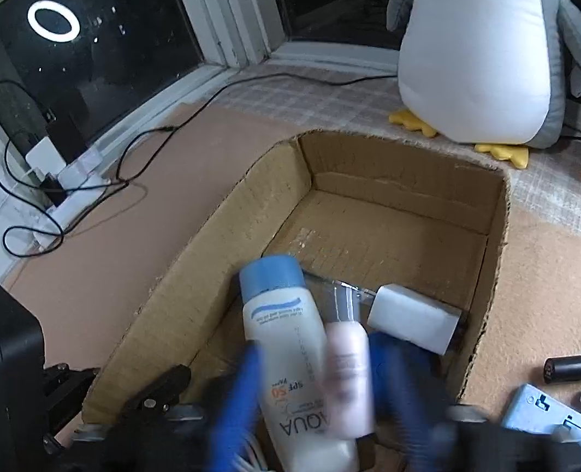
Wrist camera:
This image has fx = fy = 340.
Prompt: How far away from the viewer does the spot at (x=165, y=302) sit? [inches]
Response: 7.7 in or so.

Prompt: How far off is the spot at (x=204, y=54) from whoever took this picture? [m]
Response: Maybe 0.550 m.

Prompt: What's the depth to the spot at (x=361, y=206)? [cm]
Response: It's roughly 26.6 cm from the lens.

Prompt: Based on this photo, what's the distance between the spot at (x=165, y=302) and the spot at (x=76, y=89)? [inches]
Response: approx 17.1 in

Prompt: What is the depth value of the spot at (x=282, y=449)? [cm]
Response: Estimated at 14.7 cm.

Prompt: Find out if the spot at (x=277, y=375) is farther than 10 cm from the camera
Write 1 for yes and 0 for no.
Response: 1

